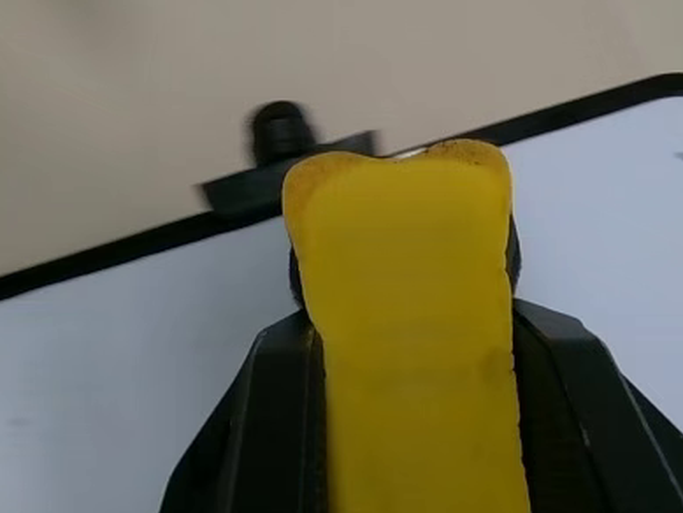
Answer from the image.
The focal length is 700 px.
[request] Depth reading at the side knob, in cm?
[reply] Approx. 11.9 cm.
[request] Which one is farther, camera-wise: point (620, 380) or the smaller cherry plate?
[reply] Not in frame.
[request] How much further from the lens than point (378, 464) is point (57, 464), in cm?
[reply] Approx. 2.8 cm.
